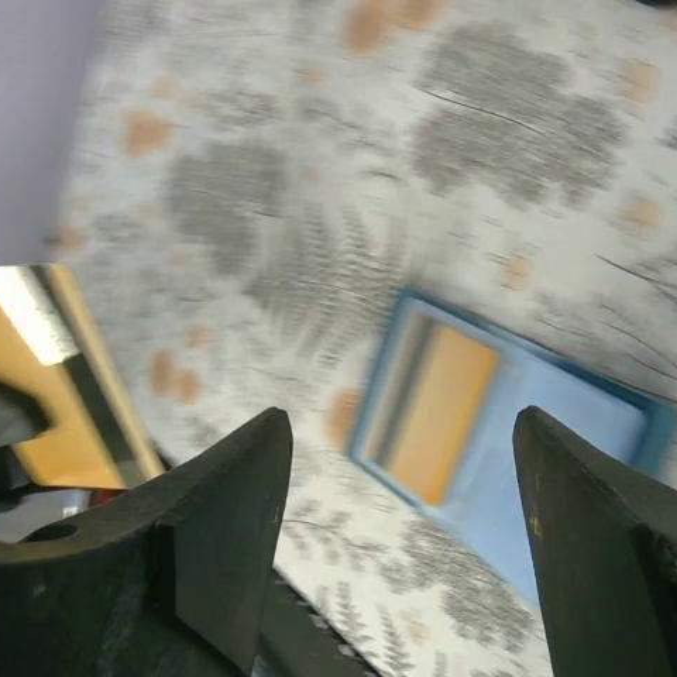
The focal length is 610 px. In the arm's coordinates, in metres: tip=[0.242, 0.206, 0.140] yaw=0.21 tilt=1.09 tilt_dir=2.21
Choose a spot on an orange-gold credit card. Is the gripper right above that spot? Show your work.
Orange-gold credit card: pixel (10, 316)
Where the gripper would land: (594, 405)
Gap right in the image: about -0.104 m
Gap up in the image: about 0.028 m
Image right, in the arm's axes = (cos(yaw), sin(yaw)) = (cos(0.21), sin(0.21)) = (0.978, 0.208)
Image up, in the arm's axes = (-sin(yaw), cos(yaw)) = (-0.208, 0.978)
Move = gap right * image right + gap up * image up = -0.104 * (0.978, 0.208) + 0.028 * (-0.208, 0.978) = (-0.108, 0.006) m
Target = tip + move = (0.242, 0.206) + (-0.108, 0.006) = (0.134, 0.212) m
Distance to move = sqrt((-0.108)^2 + 0.006^2) = 0.108 m
Lined up (within 0.02 m)? 0.108 >= 0.02, so no
